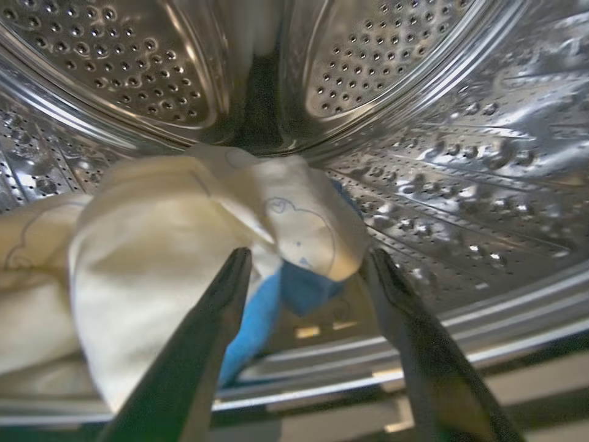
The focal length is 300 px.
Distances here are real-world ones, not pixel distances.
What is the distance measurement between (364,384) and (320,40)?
296mm

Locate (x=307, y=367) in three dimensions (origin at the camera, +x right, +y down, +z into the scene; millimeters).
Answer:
(7, 74, 152)

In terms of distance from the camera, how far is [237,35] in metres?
0.27

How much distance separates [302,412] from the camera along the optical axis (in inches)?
5.29

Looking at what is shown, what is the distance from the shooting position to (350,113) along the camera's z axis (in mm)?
343

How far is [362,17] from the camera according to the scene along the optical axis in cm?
27.7

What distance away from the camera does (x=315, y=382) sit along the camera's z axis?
0.14 m

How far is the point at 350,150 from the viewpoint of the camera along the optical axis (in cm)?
33.2

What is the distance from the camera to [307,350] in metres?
0.16

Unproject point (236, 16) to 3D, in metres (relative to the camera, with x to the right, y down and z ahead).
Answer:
(-0.052, -0.182, 0.261)

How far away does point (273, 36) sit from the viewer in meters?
0.28

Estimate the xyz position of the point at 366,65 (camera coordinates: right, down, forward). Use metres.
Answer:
(0.076, -0.164, 0.308)

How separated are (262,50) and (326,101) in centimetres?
8.7

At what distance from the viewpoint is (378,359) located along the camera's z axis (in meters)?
0.14
